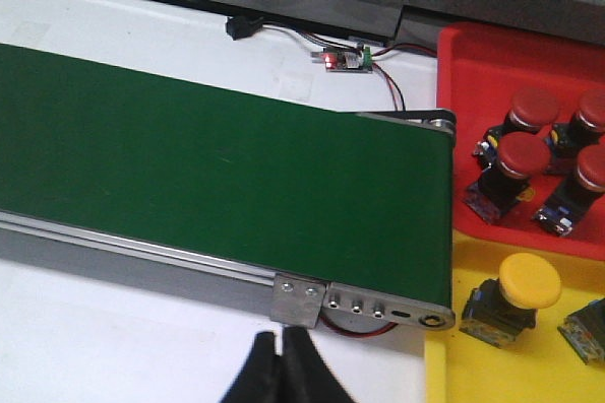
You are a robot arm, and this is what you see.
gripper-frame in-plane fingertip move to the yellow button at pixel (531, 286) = Right: 15.1 centimeters / down: 6.8 centimeters.
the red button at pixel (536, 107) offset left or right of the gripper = Right: 19.7 centimeters.
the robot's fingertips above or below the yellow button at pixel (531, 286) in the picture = Below.
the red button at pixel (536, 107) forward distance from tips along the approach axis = 30.5 centimeters.
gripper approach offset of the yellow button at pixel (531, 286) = 18.0 centimeters.
